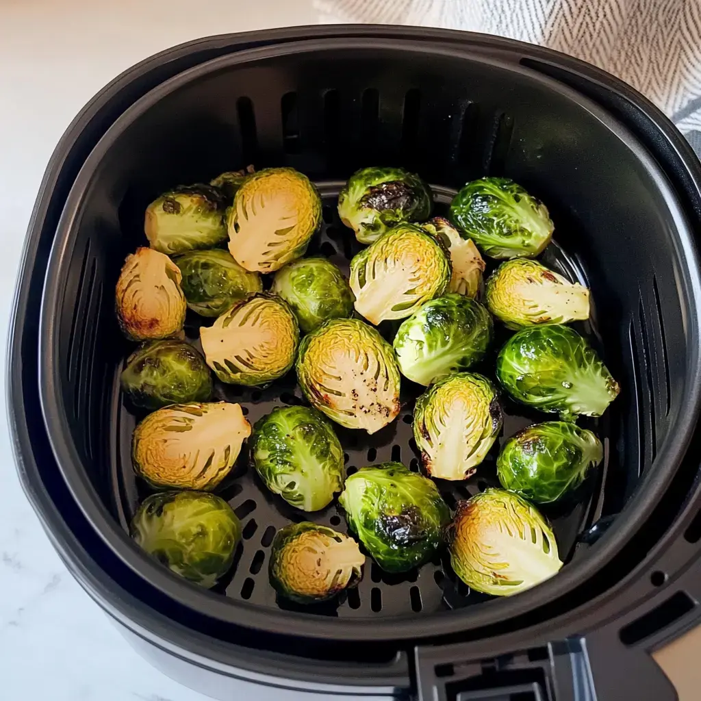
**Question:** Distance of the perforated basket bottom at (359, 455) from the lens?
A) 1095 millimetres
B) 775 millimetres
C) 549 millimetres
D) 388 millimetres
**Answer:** D) 388 millimetres

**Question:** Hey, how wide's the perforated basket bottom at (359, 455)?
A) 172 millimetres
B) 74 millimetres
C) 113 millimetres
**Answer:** A) 172 millimetres

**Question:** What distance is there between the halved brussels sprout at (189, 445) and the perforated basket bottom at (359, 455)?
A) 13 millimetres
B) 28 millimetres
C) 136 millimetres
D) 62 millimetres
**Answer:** D) 62 millimetres

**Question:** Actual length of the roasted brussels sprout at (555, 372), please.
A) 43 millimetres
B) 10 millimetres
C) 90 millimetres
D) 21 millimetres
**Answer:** A) 43 millimetres

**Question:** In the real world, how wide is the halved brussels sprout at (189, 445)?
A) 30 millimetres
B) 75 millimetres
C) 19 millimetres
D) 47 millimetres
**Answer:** A) 30 millimetres

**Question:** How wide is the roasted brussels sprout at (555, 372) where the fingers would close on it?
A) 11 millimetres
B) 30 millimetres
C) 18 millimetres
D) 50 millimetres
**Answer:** B) 30 millimetres

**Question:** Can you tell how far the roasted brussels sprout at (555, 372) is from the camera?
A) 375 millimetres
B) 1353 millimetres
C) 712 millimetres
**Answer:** A) 375 millimetres

